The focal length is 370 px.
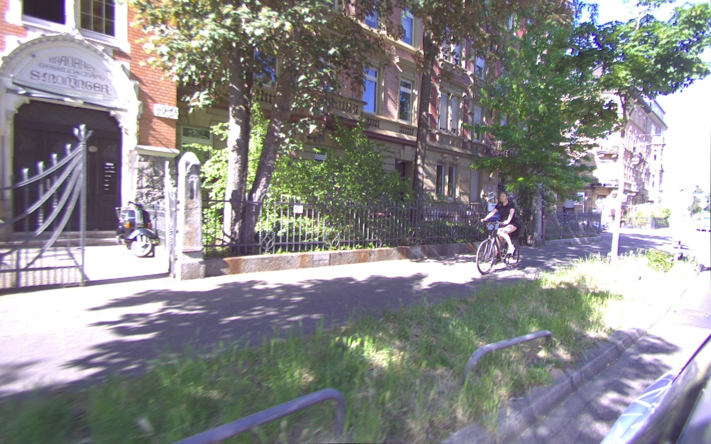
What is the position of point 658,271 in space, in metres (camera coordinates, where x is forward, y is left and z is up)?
(8.53, -7.15, -1.19)

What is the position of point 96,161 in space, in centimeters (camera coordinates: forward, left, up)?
(934, 646, 139)

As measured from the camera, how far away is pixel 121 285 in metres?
5.22

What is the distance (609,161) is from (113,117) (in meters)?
47.8

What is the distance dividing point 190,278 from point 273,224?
7.93ft

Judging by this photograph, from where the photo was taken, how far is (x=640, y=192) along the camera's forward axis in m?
46.5

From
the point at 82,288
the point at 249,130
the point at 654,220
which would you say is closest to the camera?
the point at 82,288

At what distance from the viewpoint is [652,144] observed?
5291cm

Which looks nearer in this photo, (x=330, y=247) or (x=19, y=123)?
(x=330, y=247)

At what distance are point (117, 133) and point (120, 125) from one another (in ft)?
0.80

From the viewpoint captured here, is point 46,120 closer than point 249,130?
No

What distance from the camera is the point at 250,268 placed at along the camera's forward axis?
6.53 metres

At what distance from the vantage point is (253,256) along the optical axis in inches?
258

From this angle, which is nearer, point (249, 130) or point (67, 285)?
point (67, 285)

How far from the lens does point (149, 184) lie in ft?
31.3

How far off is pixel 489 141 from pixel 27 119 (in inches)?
829

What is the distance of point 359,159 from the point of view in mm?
10762

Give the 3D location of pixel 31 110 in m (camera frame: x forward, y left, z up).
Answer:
(8.55, 7.44, 2.41)

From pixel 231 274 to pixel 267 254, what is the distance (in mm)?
793

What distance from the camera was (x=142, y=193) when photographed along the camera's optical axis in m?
9.53

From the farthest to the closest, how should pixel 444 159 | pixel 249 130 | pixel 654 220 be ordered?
pixel 654 220, pixel 444 159, pixel 249 130

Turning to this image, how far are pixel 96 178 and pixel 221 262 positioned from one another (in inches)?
219

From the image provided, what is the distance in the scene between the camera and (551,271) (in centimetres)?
752
